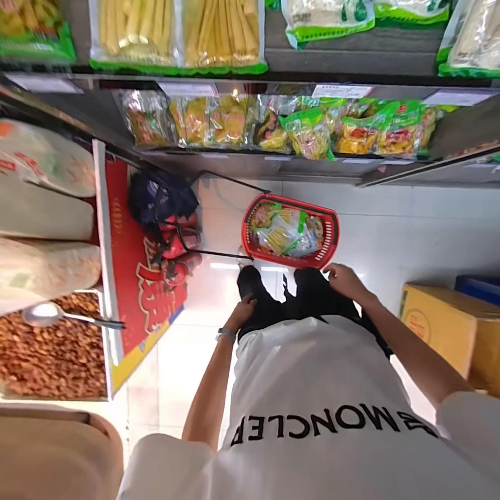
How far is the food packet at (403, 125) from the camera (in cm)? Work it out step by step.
Edges: (405, 100), (394, 156)
Physical size ≈ 18.7 cm
Apparent size = sqrt((405 - 394)^2 + (156 - 100)^2) = 57 px
Focal length ≈ 230 px
Distance = focal length * physical size / apparent size = 230 * 18.7 / 57 = 75.5 cm
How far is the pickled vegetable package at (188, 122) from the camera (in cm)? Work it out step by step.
Edges: (189, 96), (189, 147)
Physical size ≈ 17.9 cm
Apparent size = 147 - 96 = 51 px
Distance = focal length * physical size / apparent size = 230 * 17.9 / 51 = 80.7 cm
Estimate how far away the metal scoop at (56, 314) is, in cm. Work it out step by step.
Edges: (23, 318), (122, 322)
Physical size ≈ 32.9 cm
Apparent size = sqrt((122 - 23)^2 + (322 - 318)^2) = 99 px
Distance = focal length * physical size / apparent size = 230 * 32.9 / 99 = 76.4 cm
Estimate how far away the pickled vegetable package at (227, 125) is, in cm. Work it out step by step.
Edges: (230, 94), (230, 149)
Physical size ≈ 19.5 cm
Apparent size = 149 - 94 = 55 px
Distance = focal length * physical size / apparent size = 230 * 19.5 / 55 = 81.5 cm
